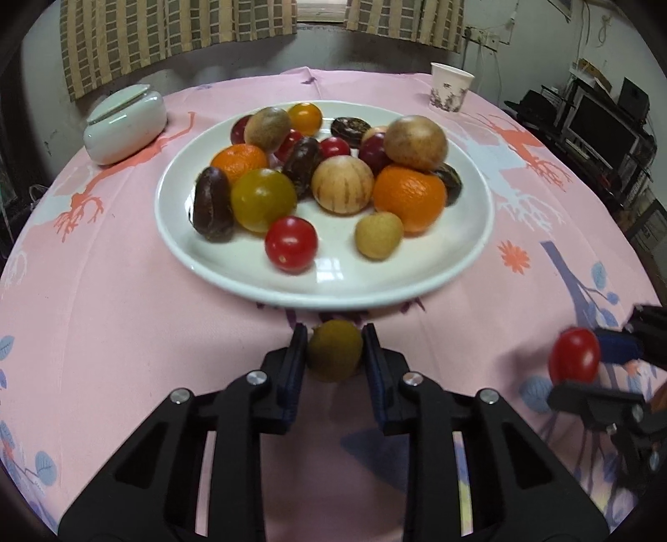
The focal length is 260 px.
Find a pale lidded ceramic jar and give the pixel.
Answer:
(125, 123)

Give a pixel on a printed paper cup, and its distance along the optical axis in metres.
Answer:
(450, 86), 0.293 metres

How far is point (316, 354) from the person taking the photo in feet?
0.342

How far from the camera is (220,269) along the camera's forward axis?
4.77 inches

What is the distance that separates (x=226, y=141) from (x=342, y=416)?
0.795 ft

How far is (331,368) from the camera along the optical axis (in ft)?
0.336

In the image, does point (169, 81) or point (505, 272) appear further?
point (169, 81)

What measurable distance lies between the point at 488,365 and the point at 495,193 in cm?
18.3

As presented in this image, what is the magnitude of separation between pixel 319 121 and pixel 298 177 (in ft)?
0.372

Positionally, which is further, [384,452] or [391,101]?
[391,101]

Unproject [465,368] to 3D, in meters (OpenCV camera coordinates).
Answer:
(0.073, 0.057, 0.120)

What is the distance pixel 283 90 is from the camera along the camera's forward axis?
1.121 feet

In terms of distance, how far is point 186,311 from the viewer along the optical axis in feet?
0.429

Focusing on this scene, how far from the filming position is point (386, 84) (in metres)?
0.389

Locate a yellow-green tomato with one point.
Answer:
(264, 200)

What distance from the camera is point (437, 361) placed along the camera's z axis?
123 millimetres

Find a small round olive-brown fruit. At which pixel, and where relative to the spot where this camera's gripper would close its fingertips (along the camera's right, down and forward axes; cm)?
[334,349], offset (0.1, 0.0, -2.8)

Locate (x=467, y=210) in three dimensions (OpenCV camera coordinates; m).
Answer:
(0.100, -0.040, 0.168)

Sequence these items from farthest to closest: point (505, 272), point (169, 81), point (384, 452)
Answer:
point (169, 81) > point (505, 272) > point (384, 452)

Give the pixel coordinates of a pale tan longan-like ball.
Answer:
[378, 236]

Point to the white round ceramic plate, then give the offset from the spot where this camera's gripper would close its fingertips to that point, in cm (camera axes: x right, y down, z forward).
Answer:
(329, 288), offset (-0.2, -2.2, 0.5)

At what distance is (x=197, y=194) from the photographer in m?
0.125

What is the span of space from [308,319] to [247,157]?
4.44 inches
